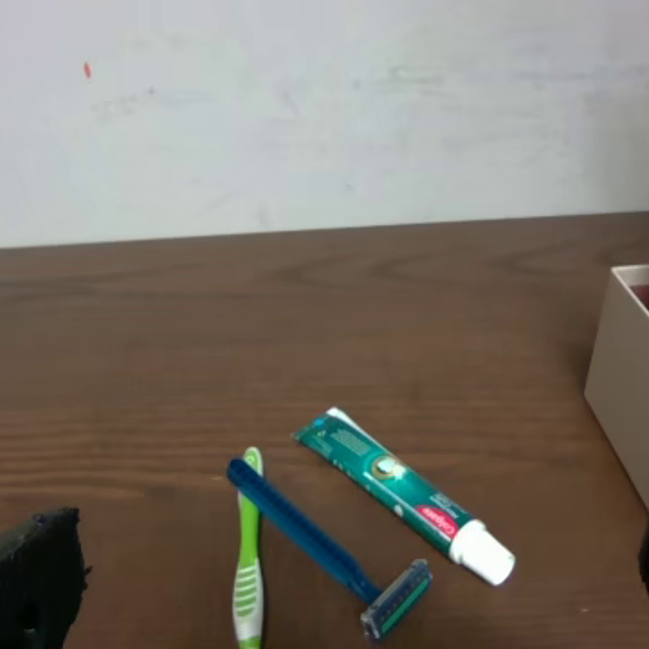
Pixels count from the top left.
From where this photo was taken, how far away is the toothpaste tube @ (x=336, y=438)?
327 mm
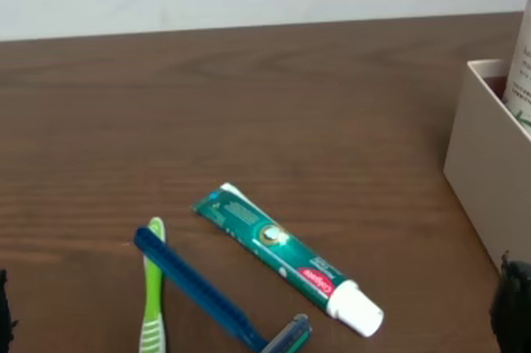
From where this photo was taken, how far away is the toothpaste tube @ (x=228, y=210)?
329 mm
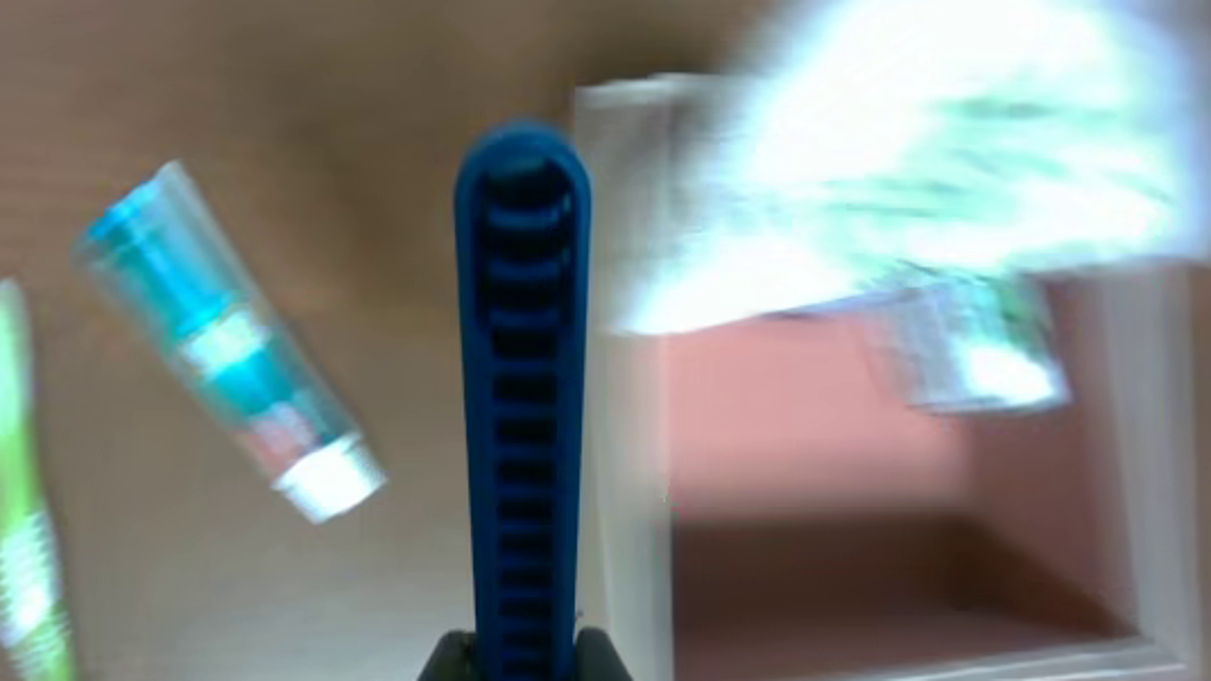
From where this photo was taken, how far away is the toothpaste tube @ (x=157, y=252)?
282 mm
